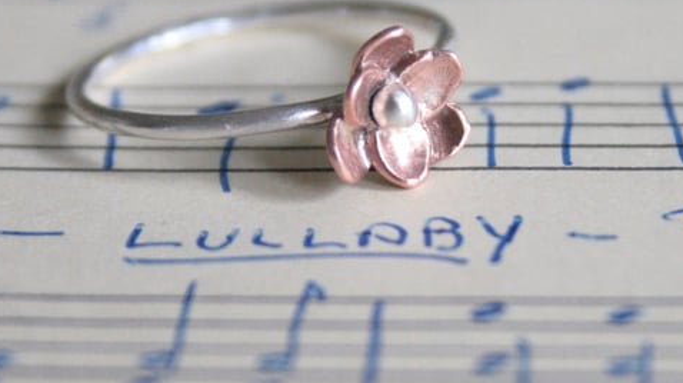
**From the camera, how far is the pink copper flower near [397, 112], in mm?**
roughly 106 millimeters

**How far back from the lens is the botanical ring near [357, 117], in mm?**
roughly 105 millimeters

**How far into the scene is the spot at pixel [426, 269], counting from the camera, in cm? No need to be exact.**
roughly 10 centimeters

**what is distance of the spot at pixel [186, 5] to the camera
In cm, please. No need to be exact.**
roughly 13 centimeters

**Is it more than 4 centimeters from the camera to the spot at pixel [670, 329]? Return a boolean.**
true

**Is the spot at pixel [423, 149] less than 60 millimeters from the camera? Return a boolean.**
false

